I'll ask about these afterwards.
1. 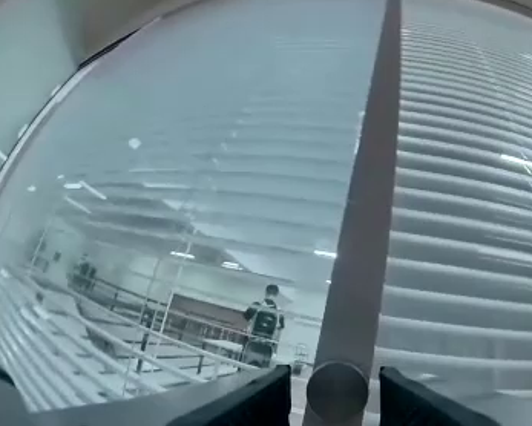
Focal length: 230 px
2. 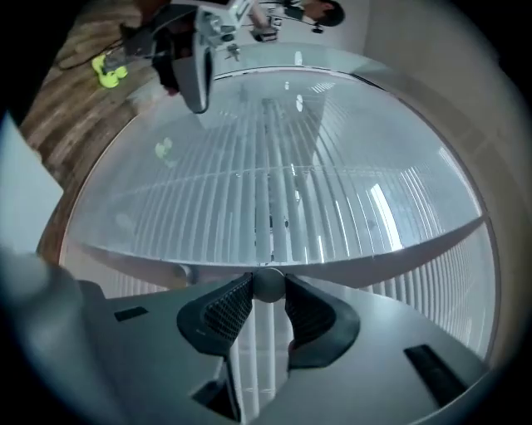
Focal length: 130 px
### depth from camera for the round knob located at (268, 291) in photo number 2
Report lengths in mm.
104

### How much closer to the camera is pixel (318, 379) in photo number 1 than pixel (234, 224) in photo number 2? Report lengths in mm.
61

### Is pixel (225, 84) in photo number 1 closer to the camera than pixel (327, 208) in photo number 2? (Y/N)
N

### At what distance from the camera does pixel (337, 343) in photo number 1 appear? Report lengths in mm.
107

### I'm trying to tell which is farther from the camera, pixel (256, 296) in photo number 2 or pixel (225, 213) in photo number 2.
pixel (225, 213) in photo number 2

